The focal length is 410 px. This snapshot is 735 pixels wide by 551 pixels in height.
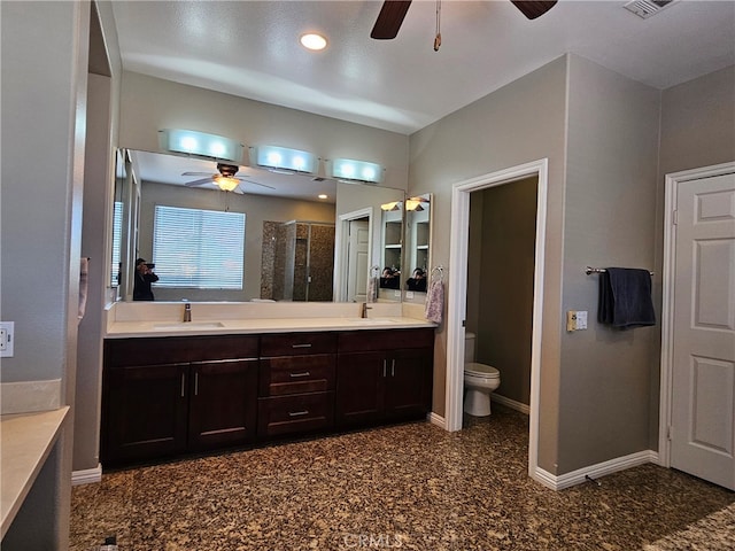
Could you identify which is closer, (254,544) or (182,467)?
(254,544)

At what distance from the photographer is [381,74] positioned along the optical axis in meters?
2.90

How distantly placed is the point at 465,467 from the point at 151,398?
2089 millimetres

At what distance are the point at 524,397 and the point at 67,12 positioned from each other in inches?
166

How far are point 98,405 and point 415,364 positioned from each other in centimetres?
229

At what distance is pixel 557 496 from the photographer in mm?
2434

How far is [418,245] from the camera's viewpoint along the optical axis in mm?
3904

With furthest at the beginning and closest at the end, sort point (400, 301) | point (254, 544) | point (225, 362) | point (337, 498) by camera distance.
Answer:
point (400, 301) → point (225, 362) → point (337, 498) → point (254, 544)

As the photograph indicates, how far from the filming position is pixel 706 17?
84.3 inches

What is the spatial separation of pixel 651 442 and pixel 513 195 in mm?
2429

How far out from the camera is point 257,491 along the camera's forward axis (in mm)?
2357

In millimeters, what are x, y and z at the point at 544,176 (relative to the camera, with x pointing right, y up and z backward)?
(1130, 633, -2637)

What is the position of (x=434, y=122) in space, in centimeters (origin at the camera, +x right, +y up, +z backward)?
(60, 138, -372)

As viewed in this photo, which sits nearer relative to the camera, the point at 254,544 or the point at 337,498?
the point at 254,544

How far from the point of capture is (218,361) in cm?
279

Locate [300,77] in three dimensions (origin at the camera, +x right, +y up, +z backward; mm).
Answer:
(-484, 1427, -2980)

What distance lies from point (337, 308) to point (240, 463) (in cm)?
153

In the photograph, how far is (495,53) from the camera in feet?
8.46

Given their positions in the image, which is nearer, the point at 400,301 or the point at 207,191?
the point at 207,191

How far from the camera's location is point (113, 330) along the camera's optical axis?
2594mm

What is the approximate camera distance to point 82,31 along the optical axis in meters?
1.45

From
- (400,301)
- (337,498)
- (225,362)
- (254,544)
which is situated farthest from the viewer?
(400,301)

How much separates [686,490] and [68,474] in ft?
10.7
